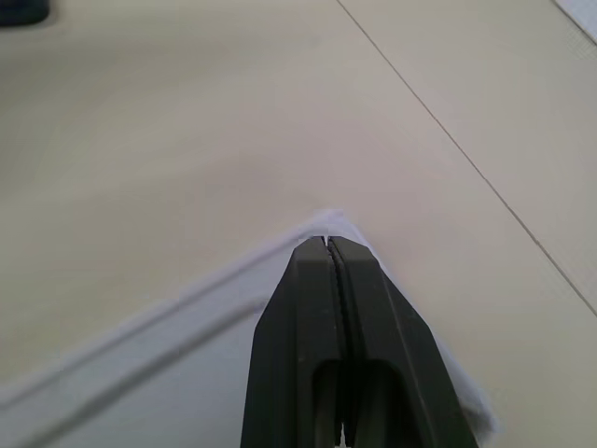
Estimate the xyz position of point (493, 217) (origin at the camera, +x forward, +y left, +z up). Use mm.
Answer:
(184, -101, 3)

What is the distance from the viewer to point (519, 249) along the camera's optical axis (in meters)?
0.18

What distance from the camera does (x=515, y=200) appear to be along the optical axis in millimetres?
194

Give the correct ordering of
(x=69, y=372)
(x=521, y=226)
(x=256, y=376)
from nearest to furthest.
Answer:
1. (x=256, y=376)
2. (x=69, y=372)
3. (x=521, y=226)

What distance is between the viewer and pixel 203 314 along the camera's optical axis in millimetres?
118

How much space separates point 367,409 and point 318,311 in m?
0.02

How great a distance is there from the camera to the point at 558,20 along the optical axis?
0.30 meters

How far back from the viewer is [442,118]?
208mm

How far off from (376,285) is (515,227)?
0.15 metres

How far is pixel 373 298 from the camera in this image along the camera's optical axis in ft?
0.22

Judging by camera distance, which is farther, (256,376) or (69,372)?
(69,372)

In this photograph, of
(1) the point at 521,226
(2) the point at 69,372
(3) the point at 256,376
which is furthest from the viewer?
(1) the point at 521,226

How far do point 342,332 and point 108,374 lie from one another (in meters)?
0.08

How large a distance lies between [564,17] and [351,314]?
37.8cm

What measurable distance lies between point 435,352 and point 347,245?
0.03m

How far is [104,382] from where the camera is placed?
0.10 meters

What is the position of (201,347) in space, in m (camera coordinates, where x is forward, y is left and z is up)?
(0.112, 0.028, -0.038)

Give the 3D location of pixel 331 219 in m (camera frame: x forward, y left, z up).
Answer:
(0.150, -0.015, 0.002)

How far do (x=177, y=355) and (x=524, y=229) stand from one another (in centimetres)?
17.6

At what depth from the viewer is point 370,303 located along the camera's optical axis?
2.58 inches

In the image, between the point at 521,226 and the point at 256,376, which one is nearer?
the point at 256,376

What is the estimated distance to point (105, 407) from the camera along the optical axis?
10.0cm
